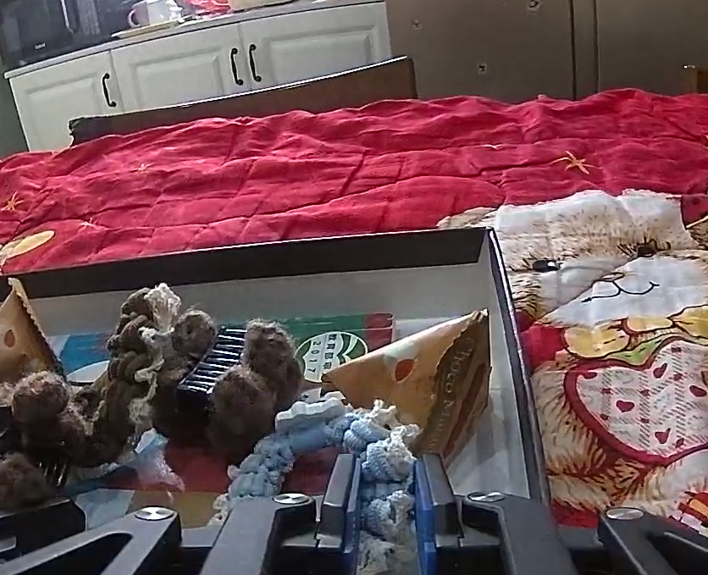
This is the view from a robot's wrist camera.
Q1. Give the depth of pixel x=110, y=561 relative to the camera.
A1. Roughly 7.7cm

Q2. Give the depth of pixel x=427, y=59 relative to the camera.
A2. Roughly 130.2cm

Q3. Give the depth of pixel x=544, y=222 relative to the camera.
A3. Roughly 32.2cm

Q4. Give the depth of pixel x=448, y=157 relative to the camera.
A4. Roughly 43.3cm

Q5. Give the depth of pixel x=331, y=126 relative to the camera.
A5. Roughly 51.5cm

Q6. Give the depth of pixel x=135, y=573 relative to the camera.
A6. Roughly 6.8cm

